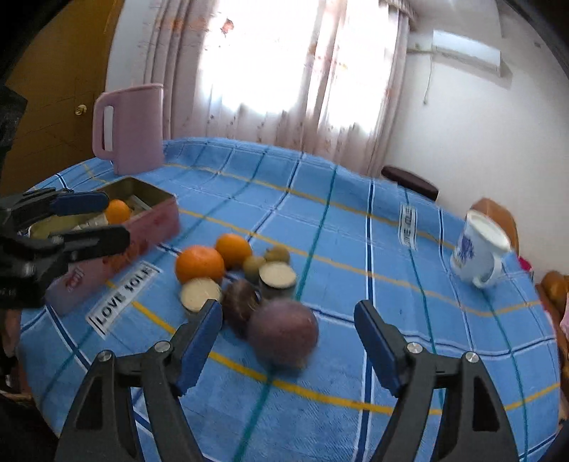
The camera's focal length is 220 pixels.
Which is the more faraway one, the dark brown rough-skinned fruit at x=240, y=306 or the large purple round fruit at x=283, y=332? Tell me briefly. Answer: The dark brown rough-skinned fruit.
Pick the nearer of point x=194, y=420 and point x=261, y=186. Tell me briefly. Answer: Point x=194, y=420.
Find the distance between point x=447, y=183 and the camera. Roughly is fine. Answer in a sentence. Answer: Its depth is about 177 cm.
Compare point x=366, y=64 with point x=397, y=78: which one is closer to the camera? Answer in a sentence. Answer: Point x=366, y=64 is closest.
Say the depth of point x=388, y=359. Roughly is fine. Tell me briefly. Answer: About 7 cm from the camera.
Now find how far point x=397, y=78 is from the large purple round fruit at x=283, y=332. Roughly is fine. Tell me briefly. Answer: Somewhere around 258 cm.
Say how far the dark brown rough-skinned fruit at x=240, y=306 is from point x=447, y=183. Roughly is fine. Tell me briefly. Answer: Around 246 cm, point to point.
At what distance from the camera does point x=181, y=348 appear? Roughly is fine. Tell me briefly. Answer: Around 7 cm.
